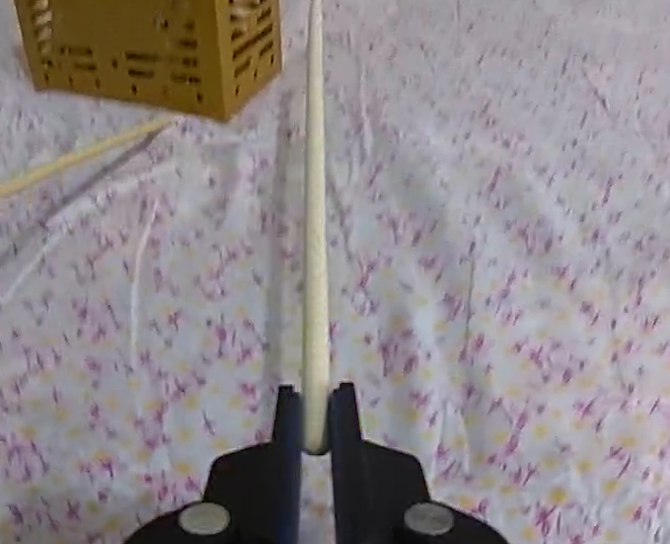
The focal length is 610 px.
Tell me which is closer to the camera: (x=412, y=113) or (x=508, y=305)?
(x=508, y=305)

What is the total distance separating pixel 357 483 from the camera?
9.1cm

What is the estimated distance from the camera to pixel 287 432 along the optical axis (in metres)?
0.105

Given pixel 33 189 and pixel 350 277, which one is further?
pixel 33 189

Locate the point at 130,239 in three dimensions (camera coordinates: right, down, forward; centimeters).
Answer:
(-8.6, -1.3, 24.6)

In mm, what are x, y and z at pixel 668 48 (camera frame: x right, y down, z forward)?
(261, -169, 397)

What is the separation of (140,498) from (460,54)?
323 mm

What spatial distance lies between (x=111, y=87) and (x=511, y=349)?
26.4 centimetres

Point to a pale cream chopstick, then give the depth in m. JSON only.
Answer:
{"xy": [312, 186], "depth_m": 0.184}

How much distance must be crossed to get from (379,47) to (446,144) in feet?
0.404

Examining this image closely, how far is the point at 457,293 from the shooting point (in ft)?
0.725

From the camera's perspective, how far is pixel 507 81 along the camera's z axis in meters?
0.344

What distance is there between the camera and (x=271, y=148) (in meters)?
0.292

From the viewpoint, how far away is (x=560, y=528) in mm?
153

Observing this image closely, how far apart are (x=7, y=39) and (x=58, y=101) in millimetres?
147

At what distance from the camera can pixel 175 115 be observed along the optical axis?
0.317 meters

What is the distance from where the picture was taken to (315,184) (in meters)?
0.185

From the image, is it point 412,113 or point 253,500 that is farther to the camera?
point 412,113
